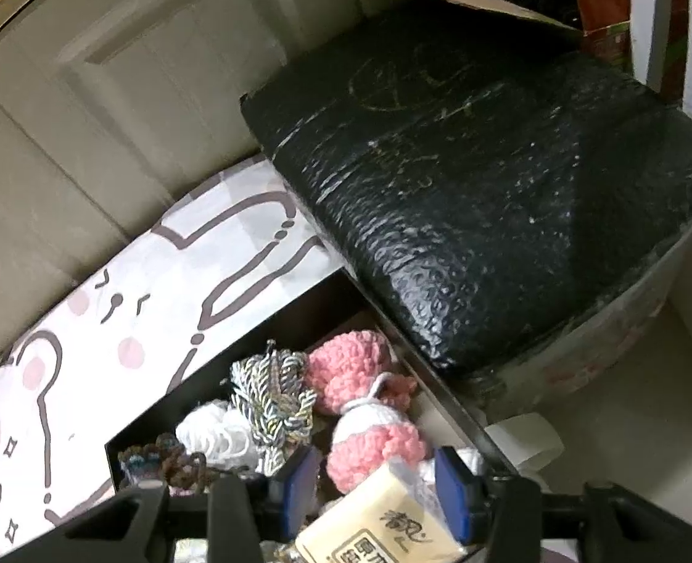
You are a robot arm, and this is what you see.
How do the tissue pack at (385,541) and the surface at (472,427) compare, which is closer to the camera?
The tissue pack at (385,541)
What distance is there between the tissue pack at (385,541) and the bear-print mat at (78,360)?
15.6 inches
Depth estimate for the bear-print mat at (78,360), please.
16.7 inches
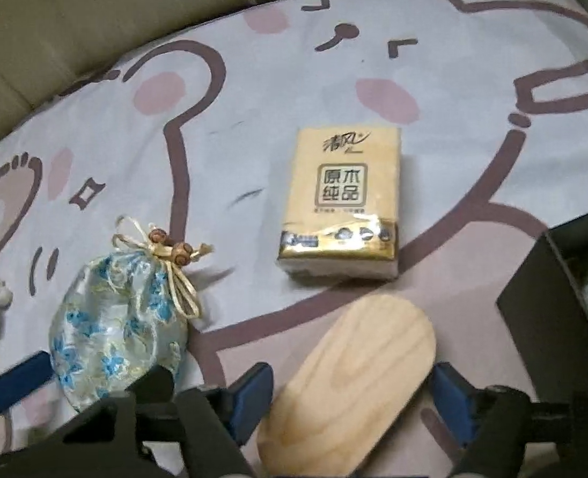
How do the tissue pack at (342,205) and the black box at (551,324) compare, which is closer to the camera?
The black box
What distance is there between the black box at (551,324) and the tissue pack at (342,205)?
4.0 inches
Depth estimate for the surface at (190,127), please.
10.3 inches
